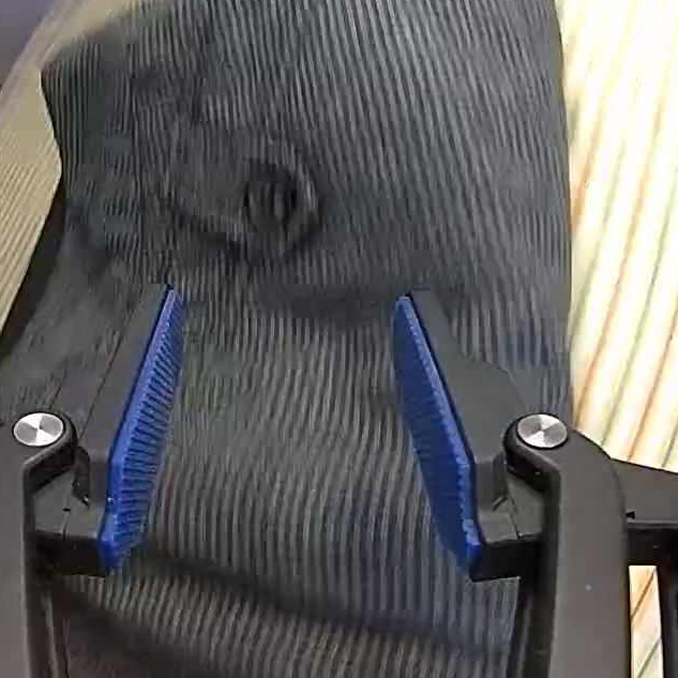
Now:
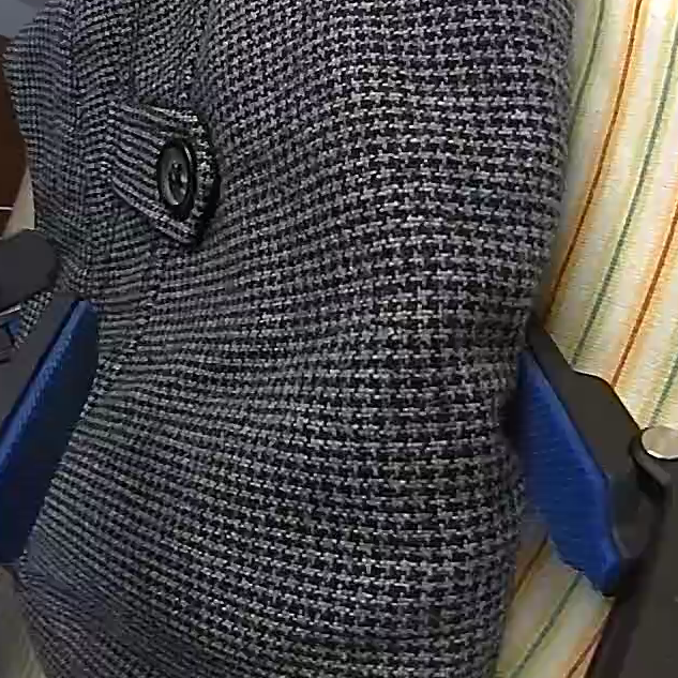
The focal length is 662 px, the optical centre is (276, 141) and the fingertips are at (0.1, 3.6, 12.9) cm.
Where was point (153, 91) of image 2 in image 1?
[226, 126]
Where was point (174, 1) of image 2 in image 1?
[246, 55]
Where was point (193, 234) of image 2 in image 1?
[285, 253]
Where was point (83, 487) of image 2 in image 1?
[168, 478]
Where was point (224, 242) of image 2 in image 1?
[314, 266]
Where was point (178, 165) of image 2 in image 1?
[271, 190]
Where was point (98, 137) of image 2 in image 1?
[158, 158]
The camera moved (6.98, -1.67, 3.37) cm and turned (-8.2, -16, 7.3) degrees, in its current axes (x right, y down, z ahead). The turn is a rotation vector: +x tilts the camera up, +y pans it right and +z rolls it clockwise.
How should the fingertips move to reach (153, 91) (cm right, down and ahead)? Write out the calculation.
Match in image 1: (226, 126)
Lens distortion: small
Without the rotation = (226, 126) rotated by (8.2, 16, -7.3) degrees = (405, 23)
Disparity in x = 405 - 153 = 252 px
Pixels from centre = 405 - 276 = 129 px
Depth = (focal length * move right - pixels from centre * move ahead) / disparity = (662 * 6.98 - 129 * 3.37) / 252 = (4620.76 - 434.73) / 252 = 4186.03 / 252 = 16.6 cm
Right of the camera = (x - centre x) * depth / focal length = (153 - 276) * 16.6 / 662 = -3.1 cm
Down from the camera = (y - centre y) * depth / focal length = (91 - 141) * 16.6 / 662 = -1.3 cm
From the fingertips = (right, down, depth) - fingertips = (-3.1, -1.3, 16.6) - (0.1, 3.6, 12.9) = (-3.2, -4.9, 3.7) cm
Between the fingers? no
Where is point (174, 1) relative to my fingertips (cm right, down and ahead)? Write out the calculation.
Match in image 1: (246, 55)
Lens distortion: small
Without the rotation = (246, 55) rotated by (8.2, 16, -7.3) degrees = (418, -55)
Disparity in x = 418 - 174 = 244 px
Pixels from centre = 418 - 276 = 142 px
Depth = (focal length * move right - pixels from centre * move ahead) / disparity = (662 * 6.98 - 142 * 3.37) / 244 = (4620.76 - 478.54) / 244 = 4142.22 / 244 = 17.0 cm
Right of the camera = (x - centre x) * depth / focal length = (174 - 276) * 17.0 / 662 = -2.6 cm
Down from the camera = (y - centre y) * depth / focal length = (1 - 141) * 17.0 / 662 = -3.6 cm
From the fingertips = (right, down, depth) - fingertips = (-2.6, -3.6, 17.0) - (0.1, 3.6, 12.9) = (-2.7, -7.2, 4.1) cm
Between the fingers? no
